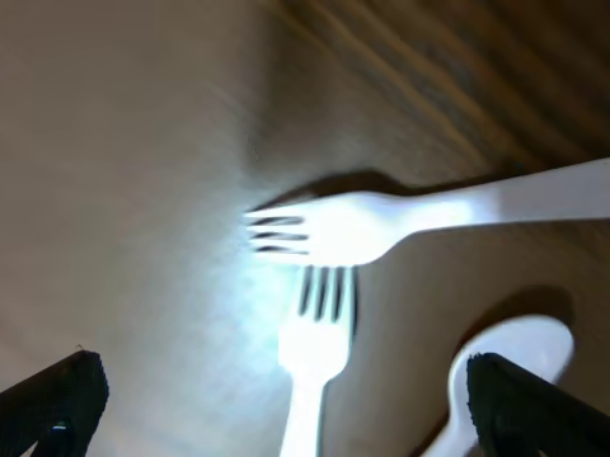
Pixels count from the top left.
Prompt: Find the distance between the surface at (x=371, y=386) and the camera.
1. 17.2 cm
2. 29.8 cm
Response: 1

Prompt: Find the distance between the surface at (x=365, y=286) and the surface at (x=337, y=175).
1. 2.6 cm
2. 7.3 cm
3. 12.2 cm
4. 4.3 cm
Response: 4

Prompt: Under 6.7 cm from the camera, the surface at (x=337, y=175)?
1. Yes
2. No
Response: 2

